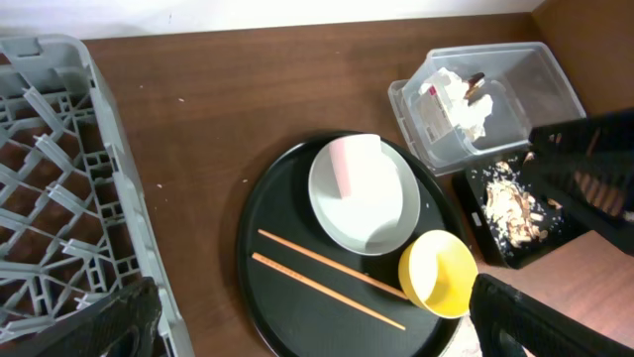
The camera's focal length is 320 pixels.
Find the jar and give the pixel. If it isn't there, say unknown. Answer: unknown
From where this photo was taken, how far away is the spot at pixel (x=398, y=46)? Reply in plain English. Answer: 64.8 cm, roughly.
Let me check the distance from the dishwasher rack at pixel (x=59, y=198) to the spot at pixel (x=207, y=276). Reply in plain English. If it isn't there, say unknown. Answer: Estimated: 17.8 cm.
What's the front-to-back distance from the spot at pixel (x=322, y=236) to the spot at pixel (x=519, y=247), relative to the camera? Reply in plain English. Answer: 11.5 cm more distance.
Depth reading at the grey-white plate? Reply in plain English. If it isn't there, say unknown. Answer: Roughly 50.0 cm.
